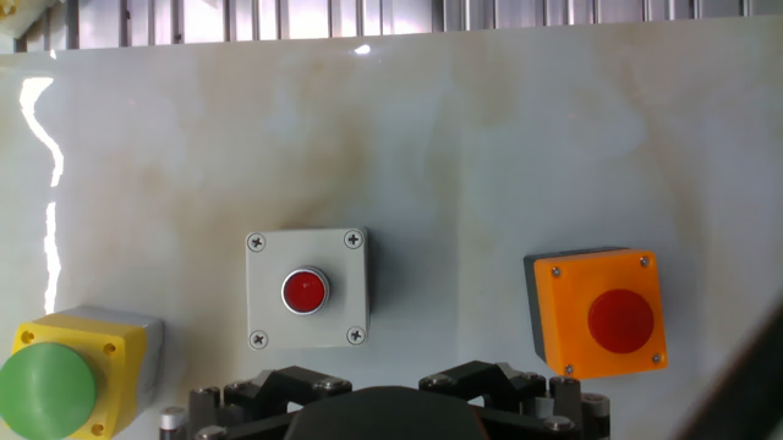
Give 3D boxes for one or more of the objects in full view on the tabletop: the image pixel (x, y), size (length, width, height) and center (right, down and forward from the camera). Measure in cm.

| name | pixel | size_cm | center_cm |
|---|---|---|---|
| orange box red button | [595, 313] | [7.9, 7.5, 8.4] | [13.8, 6.0, 38.4] |

